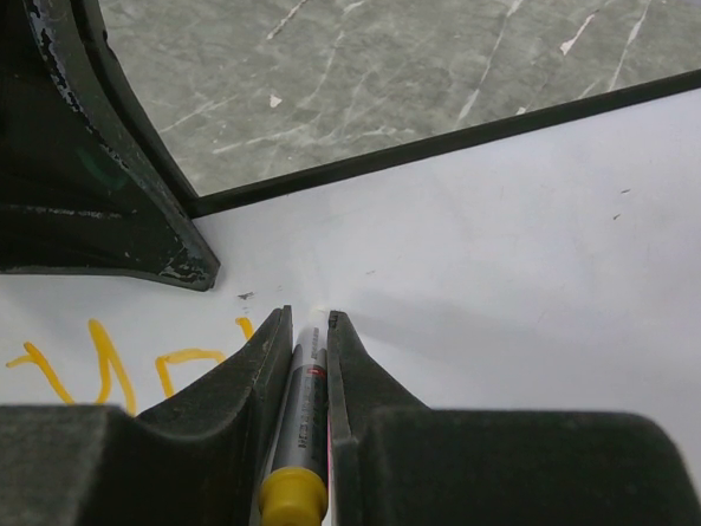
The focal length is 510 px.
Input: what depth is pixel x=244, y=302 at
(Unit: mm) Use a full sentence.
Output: Pixel x=244, y=302 sits 194 millimeters from the camera.
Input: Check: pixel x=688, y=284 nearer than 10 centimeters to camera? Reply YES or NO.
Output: NO
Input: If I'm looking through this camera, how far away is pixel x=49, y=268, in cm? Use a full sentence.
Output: The distance between the lens and pixel x=49, y=268 is 15.6 centimeters.
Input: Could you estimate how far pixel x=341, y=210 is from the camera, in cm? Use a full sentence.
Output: In this image, the depth of pixel x=341, y=210 is roughly 18.5 centimeters.
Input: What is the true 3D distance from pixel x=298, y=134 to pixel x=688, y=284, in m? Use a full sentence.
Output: The distance from pixel x=298, y=134 to pixel x=688, y=284 is 0.302 meters.
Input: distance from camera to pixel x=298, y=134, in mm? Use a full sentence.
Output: Pixel x=298, y=134 appears at a camera distance of 430 millimeters.
